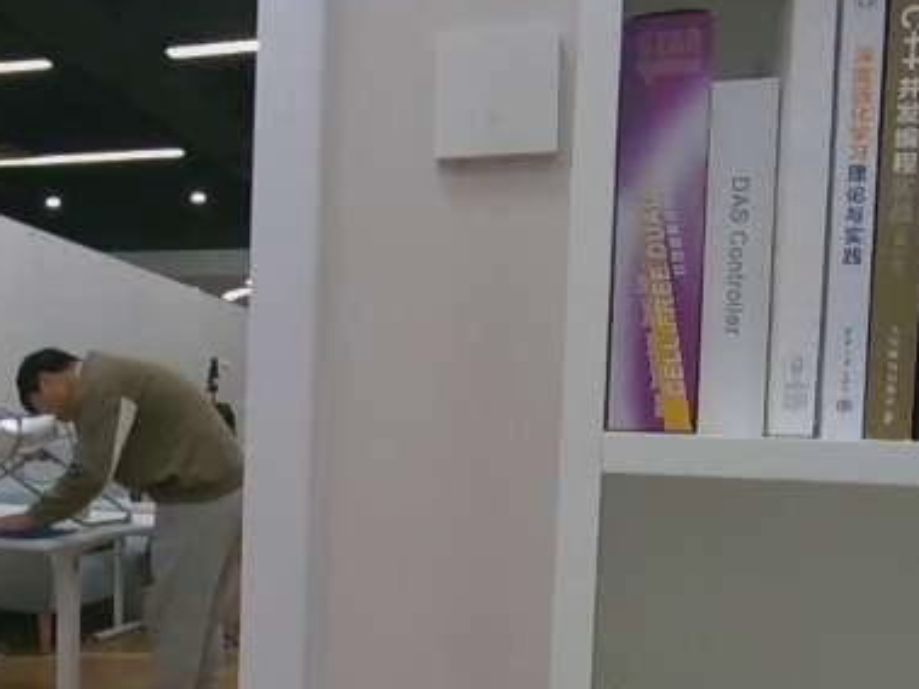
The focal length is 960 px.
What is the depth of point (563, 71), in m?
0.66
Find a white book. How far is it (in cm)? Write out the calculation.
Position in the image: (740, 161)
Edges: (706, 255), (772, 258)
Span in pixels = √((772 − 706)² + (258 − 255)²) = 66 px
True span ≈ 3.0 cm
Distance from the camera = focal length × true span / span in pixels = 960 × 3.0 / 66 = 43.6 cm
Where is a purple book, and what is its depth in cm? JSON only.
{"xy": [665, 64], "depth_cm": 46.0}
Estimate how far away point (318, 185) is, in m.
0.70
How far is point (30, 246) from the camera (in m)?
4.91
